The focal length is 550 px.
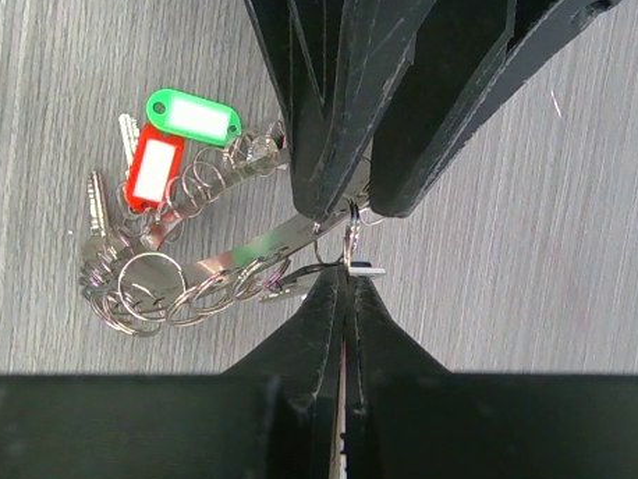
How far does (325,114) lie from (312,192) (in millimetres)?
22

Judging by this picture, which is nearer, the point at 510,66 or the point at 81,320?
the point at 510,66

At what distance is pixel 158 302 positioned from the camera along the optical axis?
17.3cm

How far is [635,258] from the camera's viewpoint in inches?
18.53

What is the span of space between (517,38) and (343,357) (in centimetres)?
7.4

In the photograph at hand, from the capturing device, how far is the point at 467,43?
12.0 centimetres

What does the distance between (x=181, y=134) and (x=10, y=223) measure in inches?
3.47

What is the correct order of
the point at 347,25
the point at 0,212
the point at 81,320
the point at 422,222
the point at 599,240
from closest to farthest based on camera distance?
the point at 347,25 → the point at 0,212 → the point at 81,320 → the point at 422,222 → the point at 599,240

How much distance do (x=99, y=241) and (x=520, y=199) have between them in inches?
11.28

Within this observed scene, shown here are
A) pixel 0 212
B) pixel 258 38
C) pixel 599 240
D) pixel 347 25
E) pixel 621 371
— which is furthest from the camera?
pixel 621 371

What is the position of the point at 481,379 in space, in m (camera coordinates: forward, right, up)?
(0.034, 0.010, -0.009)

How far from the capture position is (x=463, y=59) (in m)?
0.121

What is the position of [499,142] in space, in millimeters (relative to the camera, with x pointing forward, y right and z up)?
(378, 128, 69)

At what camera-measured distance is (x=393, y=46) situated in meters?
0.103

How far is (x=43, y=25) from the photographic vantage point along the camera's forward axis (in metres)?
0.249

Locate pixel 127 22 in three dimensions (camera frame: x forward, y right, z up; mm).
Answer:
(263, -92, 104)

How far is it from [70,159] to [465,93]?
0.207 metres

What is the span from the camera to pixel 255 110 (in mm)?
298

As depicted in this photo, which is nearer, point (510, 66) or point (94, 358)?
point (510, 66)

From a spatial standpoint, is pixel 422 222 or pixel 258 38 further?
pixel 422 222

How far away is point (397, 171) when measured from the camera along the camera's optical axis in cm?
15.0

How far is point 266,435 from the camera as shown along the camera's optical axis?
0.041 m

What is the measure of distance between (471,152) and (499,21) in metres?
0.268
